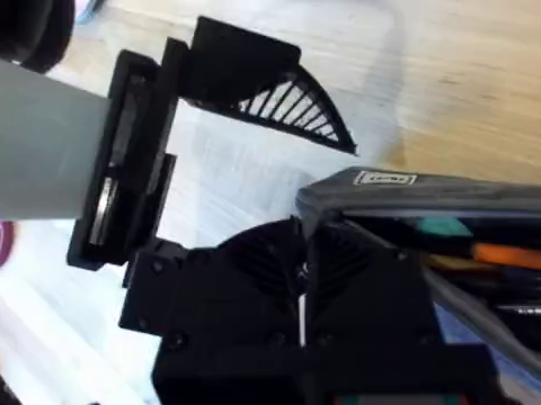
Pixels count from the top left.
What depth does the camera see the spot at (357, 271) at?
136 mm
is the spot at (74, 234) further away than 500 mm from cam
no
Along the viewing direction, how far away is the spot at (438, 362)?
98 mm
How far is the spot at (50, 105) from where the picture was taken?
160 mm
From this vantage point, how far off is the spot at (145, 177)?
195 mm
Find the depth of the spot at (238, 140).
393 mm
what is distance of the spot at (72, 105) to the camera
169 mm
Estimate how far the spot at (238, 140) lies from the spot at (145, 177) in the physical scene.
206 mm
